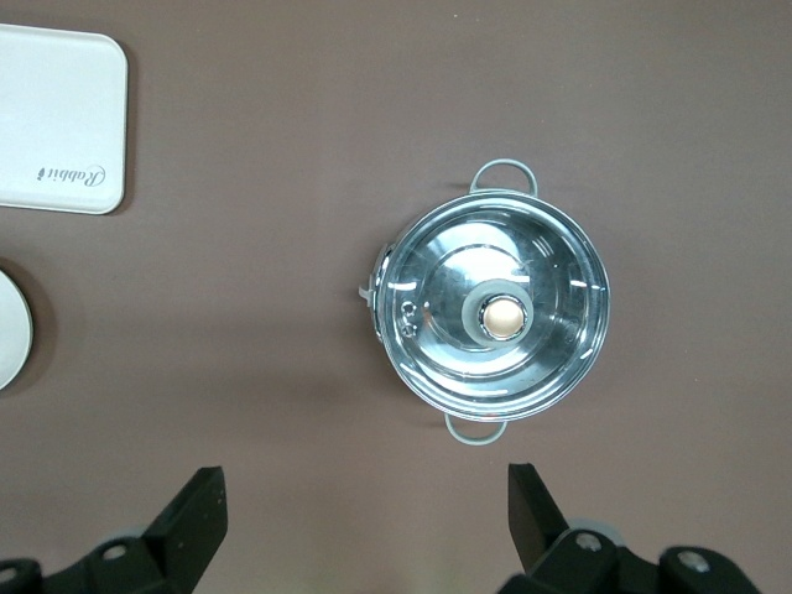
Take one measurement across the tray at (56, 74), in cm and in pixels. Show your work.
Real span ≈ 22.1 cm
Edges: (64, 31), (64, 210)
Apparent span = 210 - 31 = 179 px
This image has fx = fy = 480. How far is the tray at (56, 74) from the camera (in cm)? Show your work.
Depth = focal length × real span / apparent span = 480 × 22.1 / 179 = 59.3 cm
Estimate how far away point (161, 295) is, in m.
0.63
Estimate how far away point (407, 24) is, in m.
0.59
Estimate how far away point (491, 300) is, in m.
0.45
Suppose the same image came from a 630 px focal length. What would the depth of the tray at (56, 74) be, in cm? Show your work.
Depth = focal length × real span / apparent span = 630 × 22.1 / 179 = 77.8 cm
